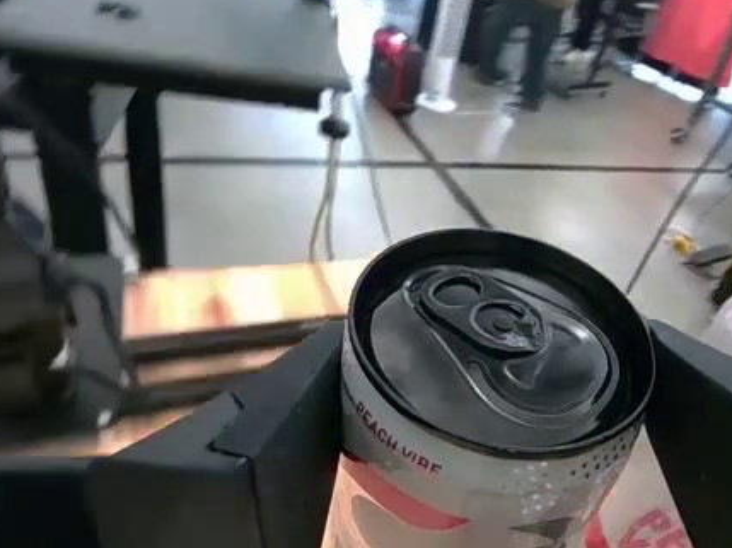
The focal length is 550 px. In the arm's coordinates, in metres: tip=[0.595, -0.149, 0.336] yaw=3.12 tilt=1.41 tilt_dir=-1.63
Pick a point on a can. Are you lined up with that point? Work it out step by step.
Can: at (499, 369)
Where the gripper would land if it went straight down: (500, 341)
Gap right in the picture ≈ -0.003 m
Gap up in the picture ≈ -0.014 m
Picture right, in the arm's axes = (cos(yaw), sin(yaw)) = (cos(3.12), sin(3.12)) = (-1.000, 0.022)
Picture up, in the arm's axes = (-sin(yaw), cos(yaw)) = (-0.022, -1.000)
Move = gap right × picture right + gap up × picture up = -0.003 × (-1.000, 0.022) + (-0.014) × (-0.022, -1.000) = (0.003, 0.014) m
Goal = tip + move = (0.595, -0.149) + (0.003, 0.014) = (0.598, -0.135) m
Length of the move = √(0.003² + 0.014²) = 0.014 m
Lined up (within 0.02 m)? 0.014 < 0.02, so yes
